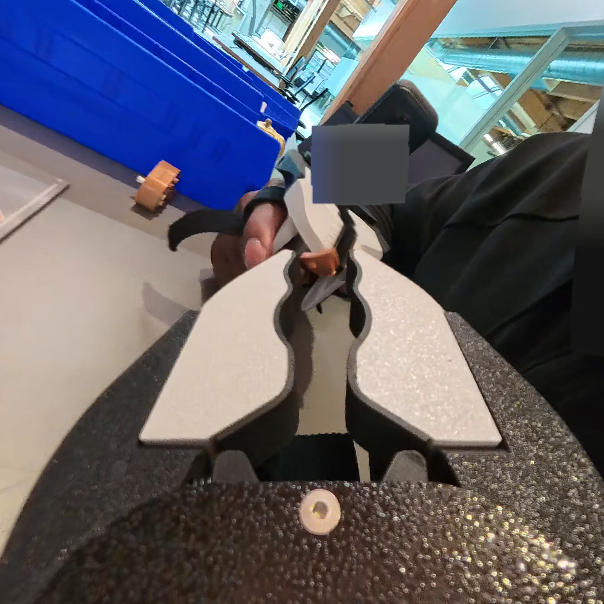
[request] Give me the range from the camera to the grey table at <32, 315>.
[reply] 17.8 centimeters.
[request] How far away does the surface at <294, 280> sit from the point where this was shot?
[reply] 12.2 centimeters.
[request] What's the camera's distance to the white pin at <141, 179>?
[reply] 29.0 centimeters.
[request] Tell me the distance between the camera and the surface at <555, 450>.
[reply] 6.0 centimeters.
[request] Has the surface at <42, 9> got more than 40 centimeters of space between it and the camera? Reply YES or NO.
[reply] NO.
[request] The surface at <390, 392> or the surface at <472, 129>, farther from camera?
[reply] The surface at <472, 129>.
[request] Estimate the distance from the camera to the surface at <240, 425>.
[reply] 6.7 centimeters.
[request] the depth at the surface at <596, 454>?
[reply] 19.6 centimeters.
